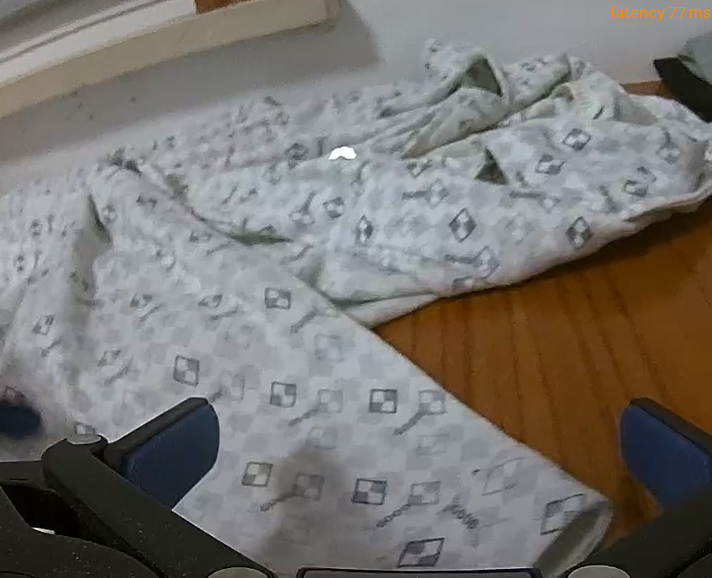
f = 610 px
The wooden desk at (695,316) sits 193 millimetres from the camera.
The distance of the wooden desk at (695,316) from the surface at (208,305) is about 184 millimetres.
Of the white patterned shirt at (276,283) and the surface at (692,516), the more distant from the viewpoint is the white patterned shirt at (276,283).
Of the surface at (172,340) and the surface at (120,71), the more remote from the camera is the surface at (120,71).
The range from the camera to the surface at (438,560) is 132 millimetres.
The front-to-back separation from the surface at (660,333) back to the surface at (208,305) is 50 millimetres.
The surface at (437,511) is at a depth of 145 millimetres.
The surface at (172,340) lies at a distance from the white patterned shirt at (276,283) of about 46 millimetres.
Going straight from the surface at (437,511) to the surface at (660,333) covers 104 millimetres.
